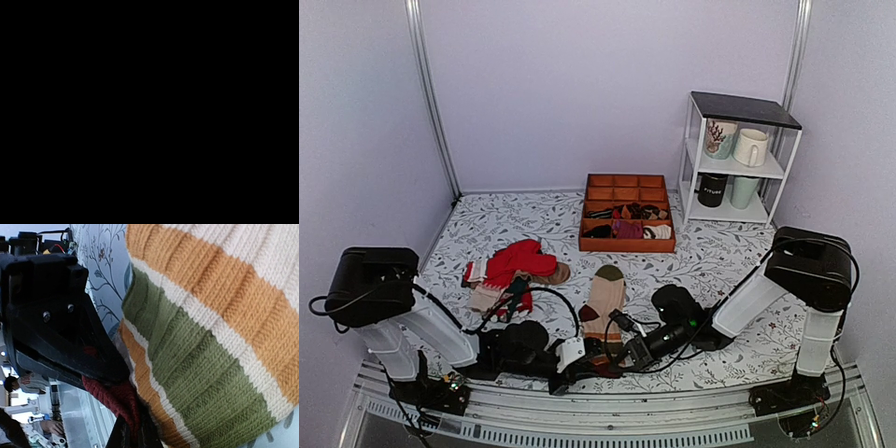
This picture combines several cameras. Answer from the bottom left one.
How much must you move, and which ways, to put your fingers on the maroon cuff at (116, 398)?
Answer:
0.010 m to the left / 0.017 m up / 0.001 m forward
